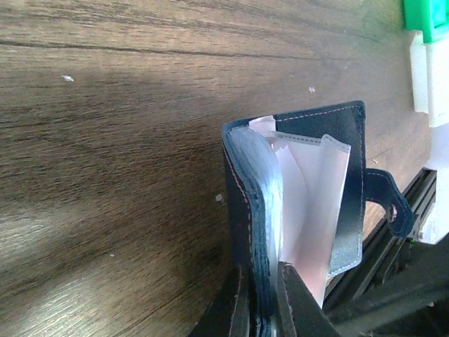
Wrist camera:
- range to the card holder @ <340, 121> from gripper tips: 3.9 inches.
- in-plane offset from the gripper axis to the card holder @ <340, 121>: Right 1.6 inches / up 1.0 inches.
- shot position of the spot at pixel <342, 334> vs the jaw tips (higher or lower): Lower.
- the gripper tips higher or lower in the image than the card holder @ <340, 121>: Lower.
